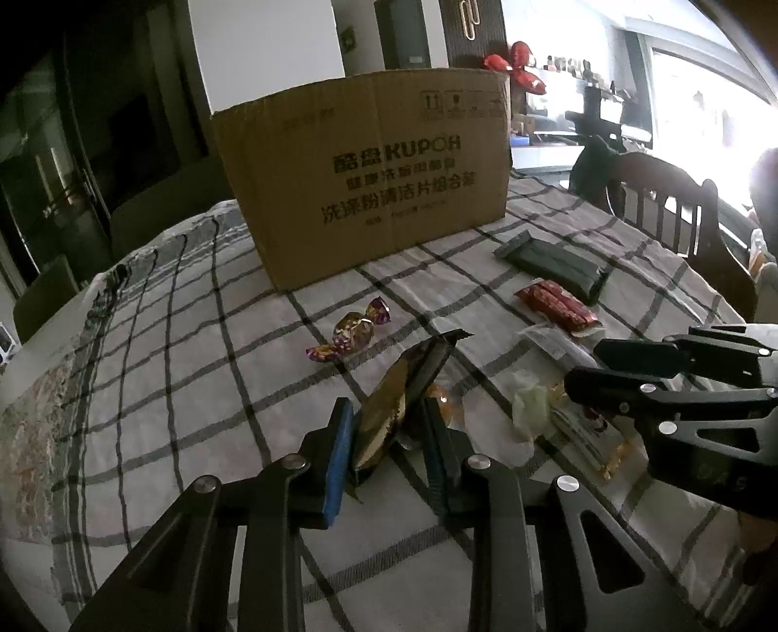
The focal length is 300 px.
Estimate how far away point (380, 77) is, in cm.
13.9
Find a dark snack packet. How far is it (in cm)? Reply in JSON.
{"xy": [539, 257], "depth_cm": 20.3}
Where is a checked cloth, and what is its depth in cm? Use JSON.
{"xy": [193, 376], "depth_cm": 17.9}
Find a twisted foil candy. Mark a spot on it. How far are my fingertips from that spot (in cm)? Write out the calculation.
Where the fingertips would meet: pixel (384, 408), depth ≈ 13.1 cm
Twisted foil candy: pixel (352, 332), depth ≈ 16.7 cm
Forward = object depth - fingertip depth = 16.7 - 13.1 = 3.6 cm
Right of the fingertips ≈ -1.8 cm
Down from the fingertips ≈ -3.4 cm
Straight-line distance = √(forward² + right² + down²) = √(3.6² + (-1.8)² + (-3.4)²) = 5.3 cm
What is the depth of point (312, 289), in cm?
22.6
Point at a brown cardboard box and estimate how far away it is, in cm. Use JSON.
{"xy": [349, 172], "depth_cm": 18.0}
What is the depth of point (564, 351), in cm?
13.7
